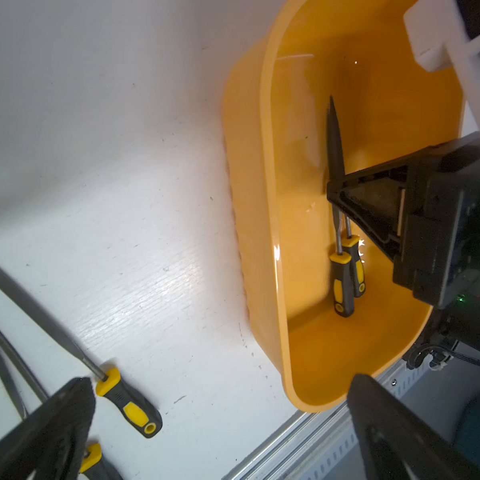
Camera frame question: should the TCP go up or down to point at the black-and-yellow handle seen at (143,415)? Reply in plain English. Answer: In the picture, down.
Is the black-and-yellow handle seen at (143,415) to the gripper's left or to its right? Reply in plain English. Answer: Looks like left.
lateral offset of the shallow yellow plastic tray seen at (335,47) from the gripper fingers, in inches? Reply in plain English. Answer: My estimate is 3.2 inches to the right.
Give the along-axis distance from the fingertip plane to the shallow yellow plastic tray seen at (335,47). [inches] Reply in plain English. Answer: Around 6.7 inches forward.
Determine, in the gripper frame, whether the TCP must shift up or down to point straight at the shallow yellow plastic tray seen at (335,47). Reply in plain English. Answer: It's up in the gripper's frame.
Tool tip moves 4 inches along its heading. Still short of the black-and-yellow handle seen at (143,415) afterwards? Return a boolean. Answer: false
